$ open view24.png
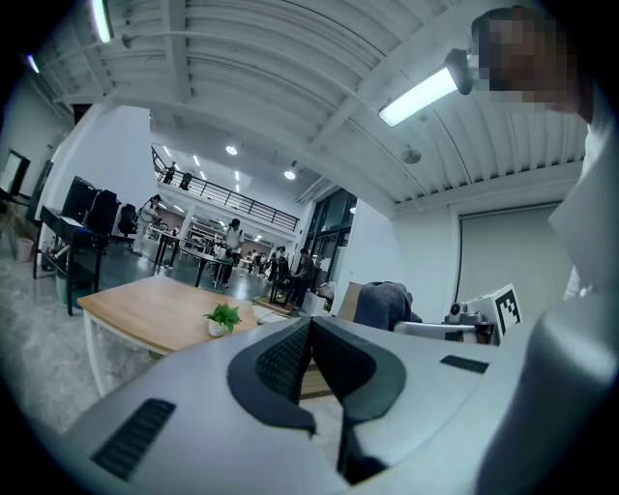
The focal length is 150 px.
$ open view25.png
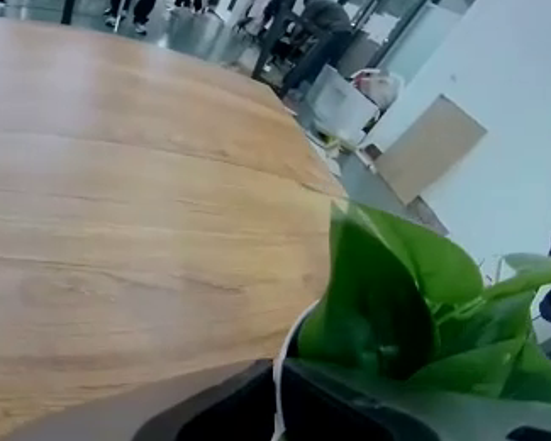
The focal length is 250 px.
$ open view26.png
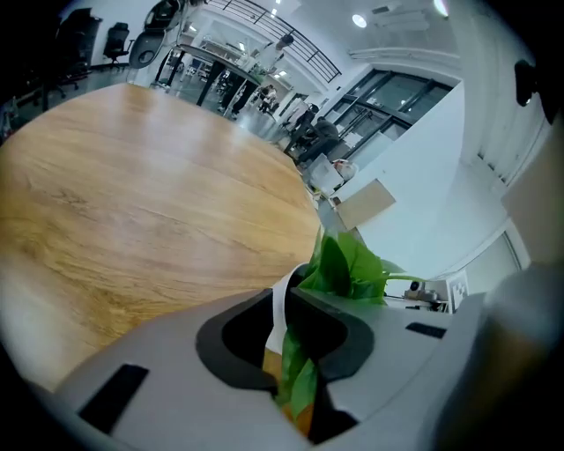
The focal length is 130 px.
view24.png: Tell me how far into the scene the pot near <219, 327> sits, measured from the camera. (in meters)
Depth: 0.64 meters.
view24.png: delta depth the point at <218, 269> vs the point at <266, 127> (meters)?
Roughly 1.64 meters.
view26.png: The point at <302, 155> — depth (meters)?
Close to 2.41 meters.
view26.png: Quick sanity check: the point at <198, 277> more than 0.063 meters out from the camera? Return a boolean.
true
